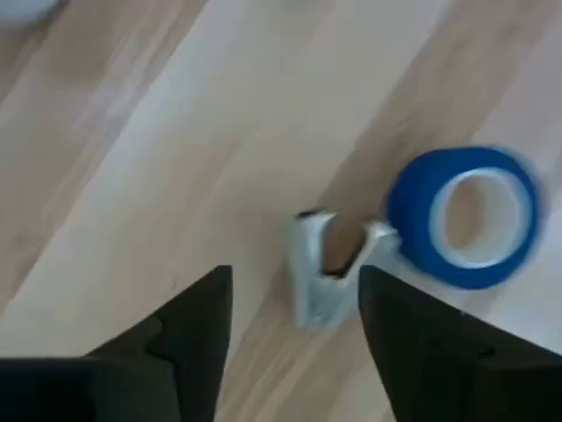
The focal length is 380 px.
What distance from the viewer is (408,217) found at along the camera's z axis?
6.24 inches

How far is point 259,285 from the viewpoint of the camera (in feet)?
0.553

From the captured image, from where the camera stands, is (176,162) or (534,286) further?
(534,286)

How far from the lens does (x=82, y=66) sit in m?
0.145

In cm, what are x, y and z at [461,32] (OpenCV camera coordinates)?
(8.2, -8.1, 17.6)

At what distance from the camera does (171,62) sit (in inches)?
5.96

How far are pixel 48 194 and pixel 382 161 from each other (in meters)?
0.142

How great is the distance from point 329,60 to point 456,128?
0.068 m

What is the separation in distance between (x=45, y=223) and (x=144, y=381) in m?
0.130

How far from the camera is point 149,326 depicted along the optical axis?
0.067m

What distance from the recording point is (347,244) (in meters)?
0.175

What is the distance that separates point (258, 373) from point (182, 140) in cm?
10.9

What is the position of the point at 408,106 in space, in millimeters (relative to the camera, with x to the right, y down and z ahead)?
(57, -47, 174)

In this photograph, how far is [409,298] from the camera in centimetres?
8.3

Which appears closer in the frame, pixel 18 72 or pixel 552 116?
pixel 18 72

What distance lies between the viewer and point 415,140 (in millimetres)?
177
